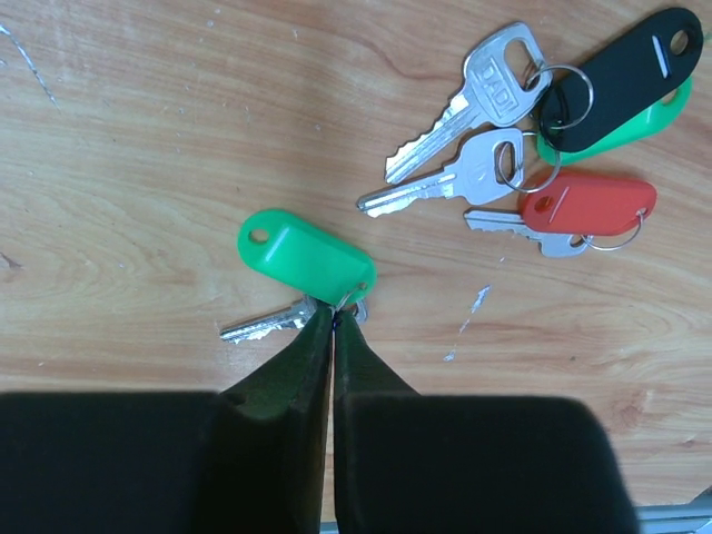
**Is the green-tagged key at pixel <306, 258> farther from the camera than the worktop at pixel <134, 146>, or is it the other way around?**
the green-tagged key

**Length of the straight line joining the green-tagged key at pixel <306, 258> and point <431, 263> in centimetres? No need to be exact.**
5 cm

**Along the viewing direction, how far away is point <267, 288> in centimetres? No need to be exact.**
15 cm

**What's the distance from my viewpoint to point <195, 41> in centimetres? No need to be exact.**
10 cm

**How much more remote from the camera is point <256, 245> than point <425, 22> in centimetres? No need to be exact.**
3 cm

**what is the distance from camera to point <431, 263> minus the distance to point <277, 167>
Use centimetres. No need to be exact.**
3 cm

**What's the distance to point <178, 150> from the camera position in centimetres? No need to be exact.**
11 cm

